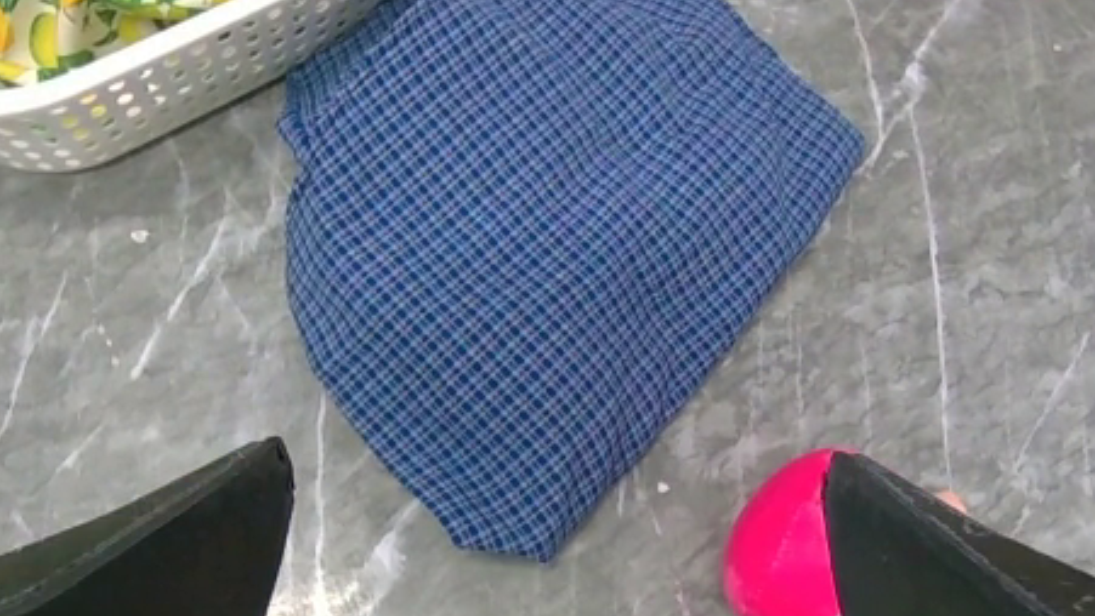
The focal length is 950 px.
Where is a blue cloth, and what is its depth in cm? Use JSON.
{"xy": [562, 180], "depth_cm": 41.3}
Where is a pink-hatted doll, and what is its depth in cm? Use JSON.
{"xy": [783, 600], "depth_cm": 35.7}
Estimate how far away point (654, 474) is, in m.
0.422
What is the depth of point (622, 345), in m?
0.409
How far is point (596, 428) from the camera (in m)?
0.392
